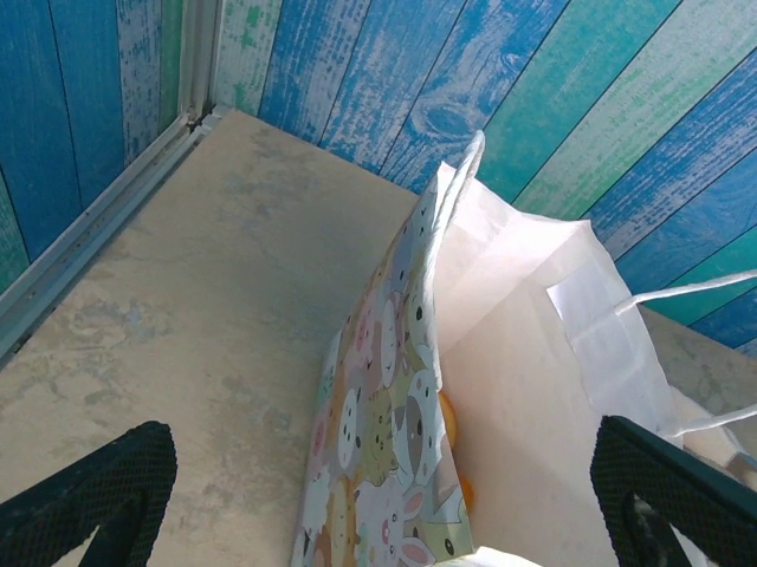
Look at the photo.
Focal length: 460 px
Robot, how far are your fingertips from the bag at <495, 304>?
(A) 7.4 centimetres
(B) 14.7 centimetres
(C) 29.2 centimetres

(C)

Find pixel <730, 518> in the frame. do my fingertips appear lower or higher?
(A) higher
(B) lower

(A)

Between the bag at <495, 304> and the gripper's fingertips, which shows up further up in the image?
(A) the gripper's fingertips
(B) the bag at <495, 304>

(B)

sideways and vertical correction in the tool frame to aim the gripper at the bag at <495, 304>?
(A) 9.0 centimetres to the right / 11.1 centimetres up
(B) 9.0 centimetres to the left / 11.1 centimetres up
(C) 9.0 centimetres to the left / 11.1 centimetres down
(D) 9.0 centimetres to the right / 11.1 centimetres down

(D)

